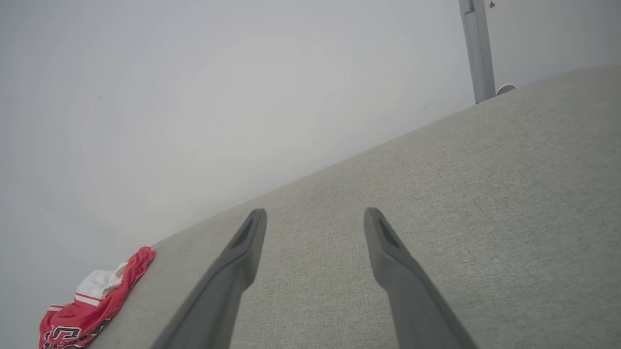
- the surface at (453, 149) or the surface at (467, 20) nearer to camera
- the surface at (453, 149)
- Camera-to-surface at (469, 213) range?
- 0.230 metres
- Need depth of the surface at (474, 93) from the camera.
- 0.525 metres
- Report the depth value at the surface at (63, 225).
- 0.783 metres
- What's the depth of the surface at (181, 64) in this frame?
- 0.507 metres
- For this image, determine the depth of the surface at (208, 27).
- 0.469 metres
- distance the surface at (474, 93) and the surface at (467, 20)
- 0.150 metres
